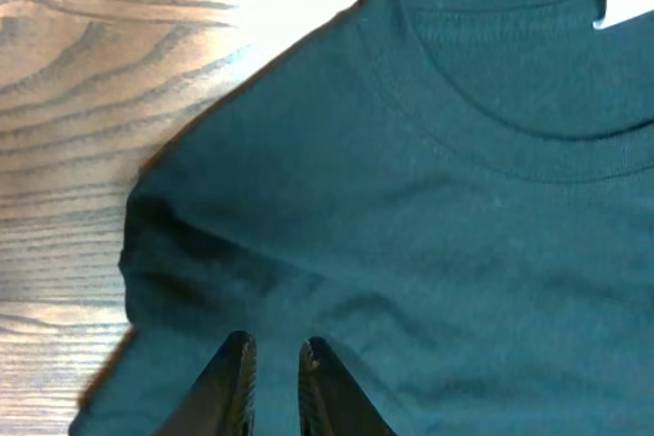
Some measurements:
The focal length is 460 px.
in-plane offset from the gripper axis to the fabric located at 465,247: 3.4 inches right; 1.9 inches down.
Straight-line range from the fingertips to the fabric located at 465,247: 5.9 inches.
